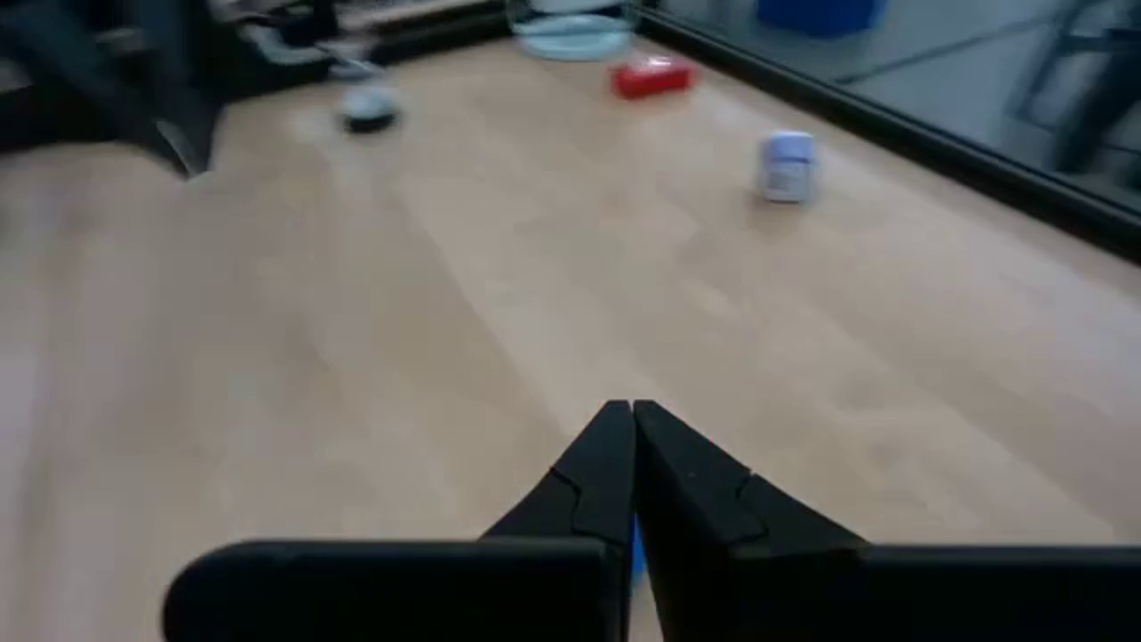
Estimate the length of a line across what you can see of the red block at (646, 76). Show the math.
Real size ≈ 7.3 cm
Edges: (612, 83), (698, 68)
Apparent size = √((698 − 612)² + (83 − 68)²) = 87 px
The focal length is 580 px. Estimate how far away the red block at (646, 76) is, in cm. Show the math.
Distance = focal length × real size / apparent size = 580 × 7.3 / 87 = 48.7 cm
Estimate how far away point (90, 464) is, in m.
0.239
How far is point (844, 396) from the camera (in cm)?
24.6
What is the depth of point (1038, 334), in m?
0.266
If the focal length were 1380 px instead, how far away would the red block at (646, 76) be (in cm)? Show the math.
Distance = focal length × real size / apparent size = 1380 × 7.3 / 87 = 115.8 cm
